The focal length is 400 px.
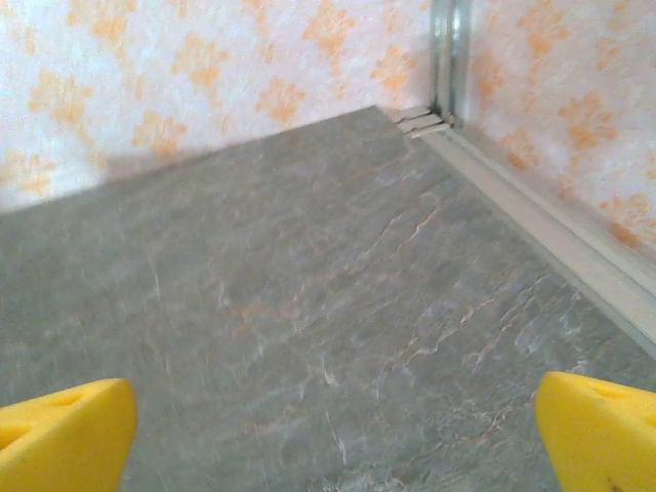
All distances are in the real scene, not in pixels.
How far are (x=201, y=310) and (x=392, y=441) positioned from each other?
0.161 meters

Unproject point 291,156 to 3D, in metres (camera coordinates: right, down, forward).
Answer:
(-0.044, -0.095, 0.440)

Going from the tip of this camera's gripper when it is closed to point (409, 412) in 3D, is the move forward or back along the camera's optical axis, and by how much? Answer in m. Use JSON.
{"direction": "forward", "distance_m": 0.122}

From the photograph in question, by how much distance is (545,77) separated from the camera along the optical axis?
14.50 inches

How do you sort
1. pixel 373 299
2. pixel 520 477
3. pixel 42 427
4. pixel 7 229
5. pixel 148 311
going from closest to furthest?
1. pixel 42 427
2. pixel 520 477
3. pixel 373 299
4. pixel 148 311
5. pixel 7 229

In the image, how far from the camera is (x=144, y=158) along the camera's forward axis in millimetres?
456

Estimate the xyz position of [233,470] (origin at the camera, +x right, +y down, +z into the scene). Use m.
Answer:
(-0.051, 0.118, 0.205)

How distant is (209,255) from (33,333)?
0.459 ft

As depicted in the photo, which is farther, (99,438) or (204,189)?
(204,189)

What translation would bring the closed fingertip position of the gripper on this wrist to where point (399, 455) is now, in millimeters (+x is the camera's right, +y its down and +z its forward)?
(33, 72, 106)

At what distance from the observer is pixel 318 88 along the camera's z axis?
1.550ft

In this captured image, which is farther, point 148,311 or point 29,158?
point 29,158

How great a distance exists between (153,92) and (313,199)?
0.213 meters

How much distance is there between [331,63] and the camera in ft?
1.507

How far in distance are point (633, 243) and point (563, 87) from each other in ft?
0.485

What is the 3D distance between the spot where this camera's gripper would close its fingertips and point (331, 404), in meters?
0.142

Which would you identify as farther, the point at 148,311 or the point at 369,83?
the point at 369,83

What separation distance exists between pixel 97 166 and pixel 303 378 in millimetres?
361

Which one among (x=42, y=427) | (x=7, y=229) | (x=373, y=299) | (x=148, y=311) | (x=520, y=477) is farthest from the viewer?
(x=7, y=229)

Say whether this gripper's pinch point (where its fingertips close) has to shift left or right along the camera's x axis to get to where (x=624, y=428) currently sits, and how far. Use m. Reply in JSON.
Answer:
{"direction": "right", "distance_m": 0.049}

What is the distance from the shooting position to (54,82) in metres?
0.387

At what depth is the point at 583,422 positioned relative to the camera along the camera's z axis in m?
0.077

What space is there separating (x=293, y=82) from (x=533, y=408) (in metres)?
0.398

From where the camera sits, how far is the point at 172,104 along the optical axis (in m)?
0.432

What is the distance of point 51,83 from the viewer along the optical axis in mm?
387

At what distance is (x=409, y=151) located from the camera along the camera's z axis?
1.351ft

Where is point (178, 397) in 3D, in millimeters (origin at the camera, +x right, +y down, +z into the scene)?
(-93, 93, 241)
